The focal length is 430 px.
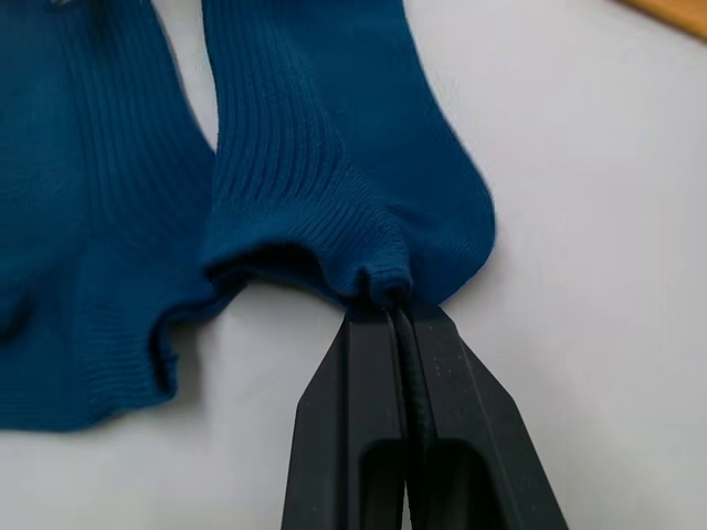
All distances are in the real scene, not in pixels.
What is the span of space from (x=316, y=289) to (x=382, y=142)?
5.1cm

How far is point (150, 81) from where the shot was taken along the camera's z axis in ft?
0.479

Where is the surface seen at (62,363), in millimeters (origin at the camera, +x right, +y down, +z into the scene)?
(-66, 23, 98)

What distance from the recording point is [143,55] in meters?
0.152

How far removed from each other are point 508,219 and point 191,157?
3.65 inches

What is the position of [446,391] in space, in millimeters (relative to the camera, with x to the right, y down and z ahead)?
(14, 19, 63)

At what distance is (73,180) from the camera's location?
12.2 centimetres

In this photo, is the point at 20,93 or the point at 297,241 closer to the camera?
the point at 297,241

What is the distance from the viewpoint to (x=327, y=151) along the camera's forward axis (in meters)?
0.117

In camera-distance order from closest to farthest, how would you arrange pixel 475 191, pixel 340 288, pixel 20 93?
pixel 340 288 → pixel 475 191 → pixel 20 93

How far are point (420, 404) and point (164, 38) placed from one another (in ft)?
0.526

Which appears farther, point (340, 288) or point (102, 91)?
point (102, 91)

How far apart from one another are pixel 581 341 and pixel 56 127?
0.537 feet

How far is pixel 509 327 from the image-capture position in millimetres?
105

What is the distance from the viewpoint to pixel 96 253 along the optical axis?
0.111m

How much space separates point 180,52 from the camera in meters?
0.157

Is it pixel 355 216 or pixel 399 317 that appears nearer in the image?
pixel 399 317

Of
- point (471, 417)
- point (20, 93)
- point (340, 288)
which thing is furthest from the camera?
point (20, 93)

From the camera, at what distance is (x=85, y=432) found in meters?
0.095

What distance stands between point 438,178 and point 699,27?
5.24 inches

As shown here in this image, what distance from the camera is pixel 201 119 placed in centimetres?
13.9

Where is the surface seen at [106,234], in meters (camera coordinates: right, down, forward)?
(-0.065, -0.008, 0.113)

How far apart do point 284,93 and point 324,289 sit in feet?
0.215
